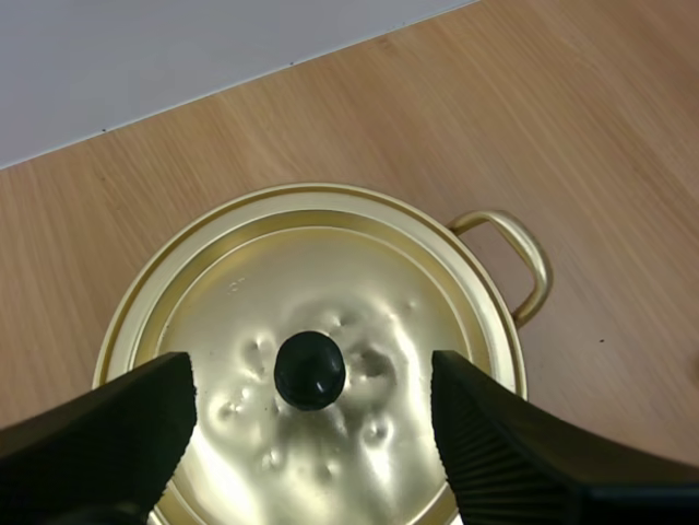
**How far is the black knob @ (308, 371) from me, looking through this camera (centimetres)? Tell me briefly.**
The distance from the camera to the black knob @ (308, 371) is 15.8cm.

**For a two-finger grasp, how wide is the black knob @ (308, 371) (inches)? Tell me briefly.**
The physical width of the black knob @ (308, 371) comes out to 1.1in.

